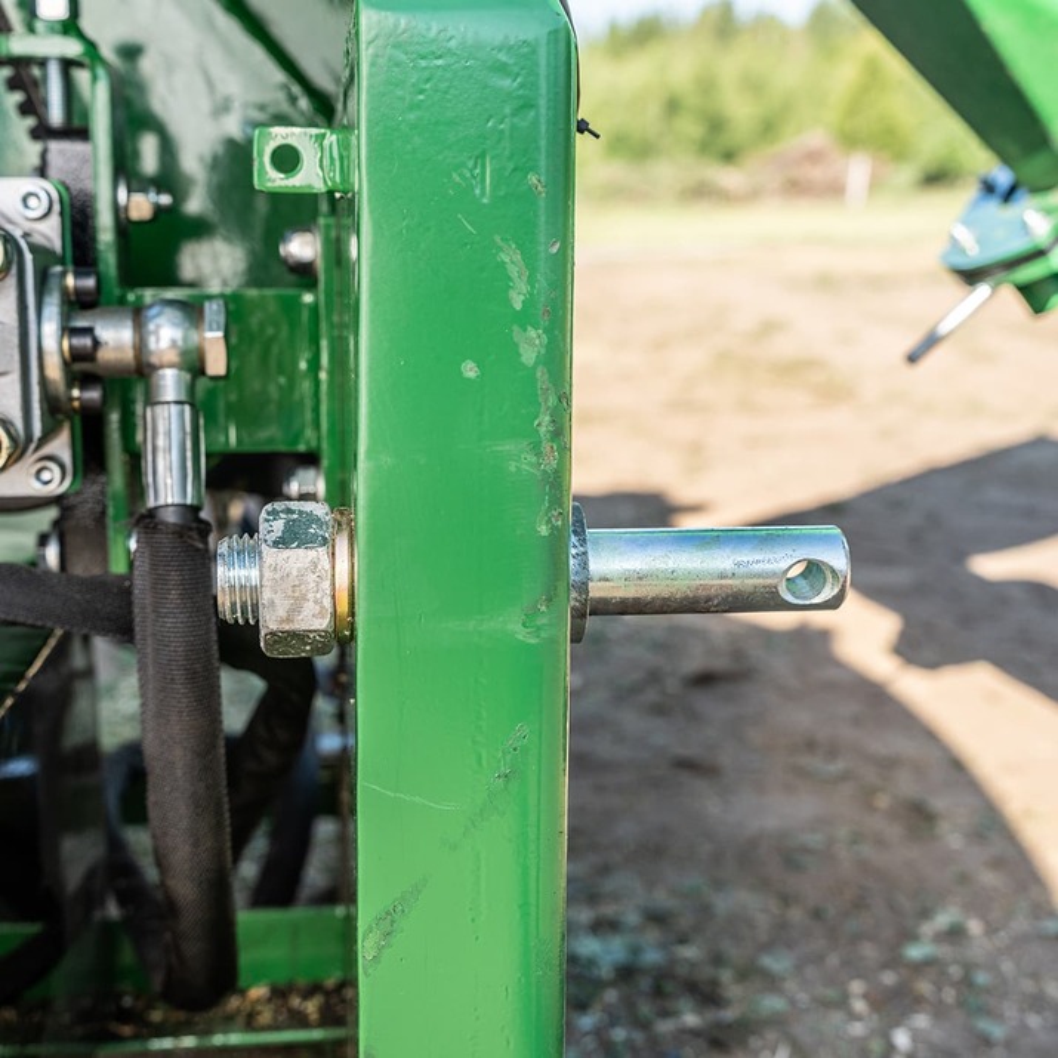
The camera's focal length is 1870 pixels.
<question>Going by depth from the camera, is the black hydraulic hose located at (x=185, y=758) the nearer one relative to the hex nut located at (x=296, y=579)?
(A) No (B) Yes</question>
<answer>A</answer>
<question>The threaded bolt end located at (x=238, y=579) — depth?
(A) 303 mm (B) 577 mm</question>
<answer>B</answer>
<question>Between the point at (x=164, y=164) and the metal bracket with hole located at (x=304, y=160), which is nearer the lens?
(A) the point at (x=164, y=164) (B) the metal bracket with hole located at (x=304, y=160)</question>
<answer>B</answer>
<question>Which one is closer up, the point at (x=432, y=27) or the point at (x=1055, y=9)?
(A) the point at (x=1055, y=9) (B) the point at (x=432, y=27)</question>
<answer>B</answer>
<question>Compute the depth of the point at (x=117, y=449) in camera coordinates.
(A) 1647 mm (B) 779 mm</question>
<answer>B</answer>
